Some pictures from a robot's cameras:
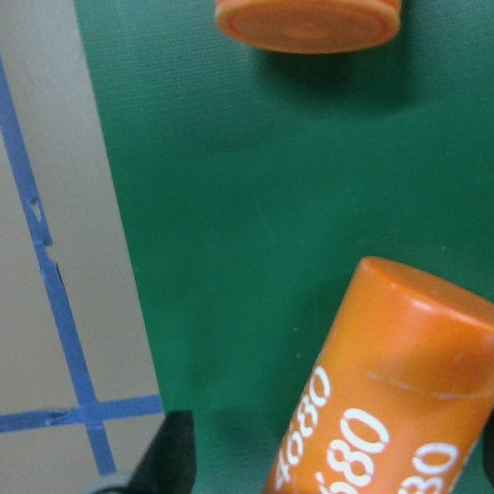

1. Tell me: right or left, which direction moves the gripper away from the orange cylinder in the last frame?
left
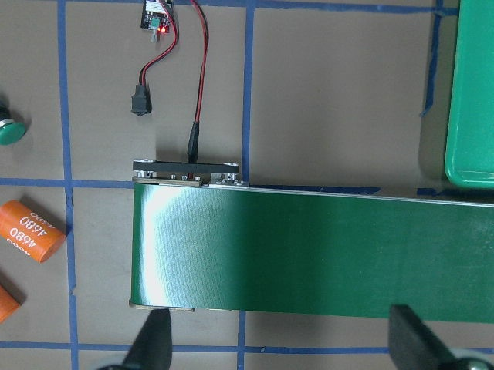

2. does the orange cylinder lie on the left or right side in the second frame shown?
left
